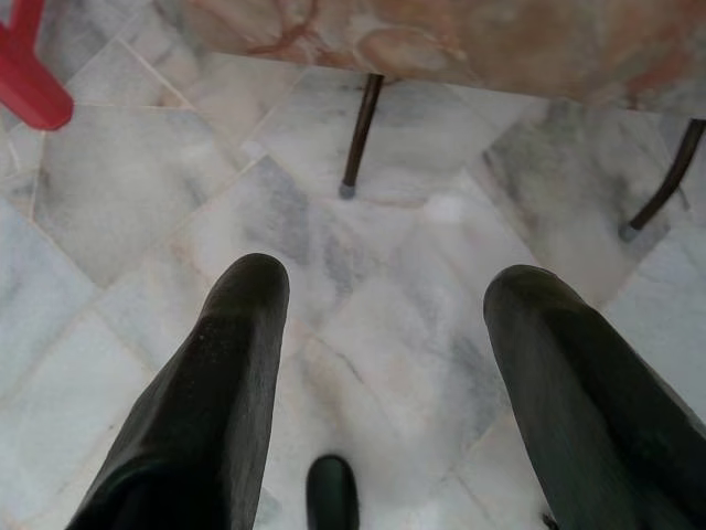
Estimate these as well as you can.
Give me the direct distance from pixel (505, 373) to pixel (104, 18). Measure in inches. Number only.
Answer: 38
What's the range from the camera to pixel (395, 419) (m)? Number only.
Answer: 0.65
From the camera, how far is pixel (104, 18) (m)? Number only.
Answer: 0.80
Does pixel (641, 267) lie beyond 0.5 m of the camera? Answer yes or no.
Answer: yes
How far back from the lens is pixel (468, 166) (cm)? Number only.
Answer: 74
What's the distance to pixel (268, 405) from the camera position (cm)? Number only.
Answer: 9
